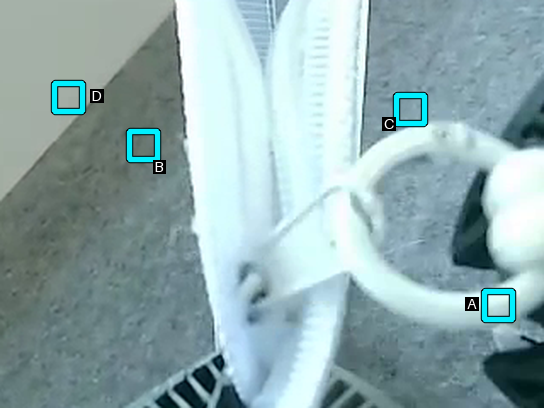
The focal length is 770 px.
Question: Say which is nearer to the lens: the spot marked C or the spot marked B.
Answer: spot marked C

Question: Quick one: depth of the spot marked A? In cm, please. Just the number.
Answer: 8.7

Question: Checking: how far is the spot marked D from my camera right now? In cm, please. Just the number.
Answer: 50.9

